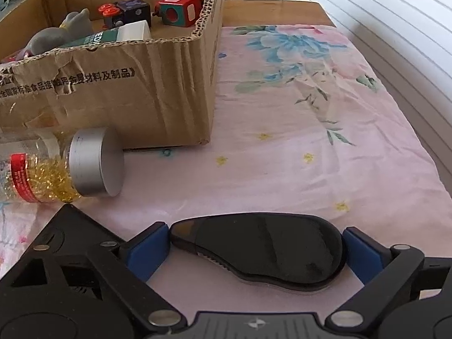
- Which object lies further away from the lens, the flowered pink bedsheet @ x=308, y=138 or the black mouse @ x=267, y=246?
= flowered pink bedsheet
- What's the actual width across the black mouse @ x=267, y=246 in centimetres? Leave out the unit.
= 2.9
- Depth estimate for the capsule bottle @ x=51, y=167, please. Give it in centimetres. Leave out the unit.
= 14.1
